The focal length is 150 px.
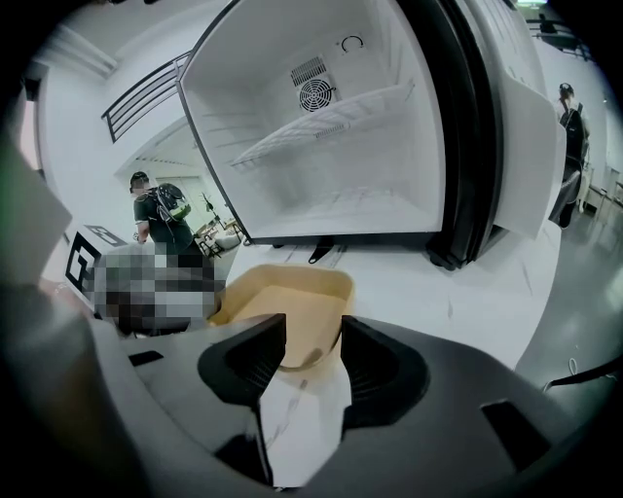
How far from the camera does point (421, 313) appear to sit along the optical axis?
138 millimetres

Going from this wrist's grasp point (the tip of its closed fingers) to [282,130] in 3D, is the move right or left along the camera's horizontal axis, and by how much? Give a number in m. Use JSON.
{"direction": "left", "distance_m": 0.040}

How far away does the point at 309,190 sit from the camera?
42.6 cm

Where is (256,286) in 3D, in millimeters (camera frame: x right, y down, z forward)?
(-79, 58, 197)

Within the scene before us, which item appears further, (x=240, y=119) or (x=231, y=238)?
(x=231, y=238)

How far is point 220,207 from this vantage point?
4439 millimetres

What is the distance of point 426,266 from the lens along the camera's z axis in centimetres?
17.8

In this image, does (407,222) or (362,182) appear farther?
(362,182)

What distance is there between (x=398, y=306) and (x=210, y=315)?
217 millimetres

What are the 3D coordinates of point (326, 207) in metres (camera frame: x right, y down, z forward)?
(0.031, -0.083, 0.314)

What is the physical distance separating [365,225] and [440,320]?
157mm

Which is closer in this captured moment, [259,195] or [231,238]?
[259,195]

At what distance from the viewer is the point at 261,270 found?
0.649 feet

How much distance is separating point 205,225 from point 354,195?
5.220m

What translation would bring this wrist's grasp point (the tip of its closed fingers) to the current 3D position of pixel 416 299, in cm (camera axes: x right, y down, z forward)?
(13.5, 1.3, 4.8)

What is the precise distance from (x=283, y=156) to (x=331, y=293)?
0.412m

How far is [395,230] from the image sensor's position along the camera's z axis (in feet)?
0.599

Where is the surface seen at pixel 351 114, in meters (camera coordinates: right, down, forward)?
(0.068, -0.228, 0.201)

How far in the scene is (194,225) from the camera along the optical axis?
147.38 inches

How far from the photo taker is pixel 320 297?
0.524 ft

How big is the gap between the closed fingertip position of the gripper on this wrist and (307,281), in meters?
0.063

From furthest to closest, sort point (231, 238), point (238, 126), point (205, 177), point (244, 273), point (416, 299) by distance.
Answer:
point (205, 177)
point (231, 238)
point (238, 126)
point (244, 273)
point (416, 299)

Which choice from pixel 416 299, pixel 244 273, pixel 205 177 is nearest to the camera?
pixel 416 299

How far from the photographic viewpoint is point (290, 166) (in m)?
0.409

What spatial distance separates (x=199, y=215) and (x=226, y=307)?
5188 mm

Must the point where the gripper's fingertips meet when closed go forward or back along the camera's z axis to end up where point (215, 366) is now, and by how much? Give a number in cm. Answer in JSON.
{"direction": "back", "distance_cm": 7.0}

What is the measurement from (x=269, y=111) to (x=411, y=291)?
0.529m
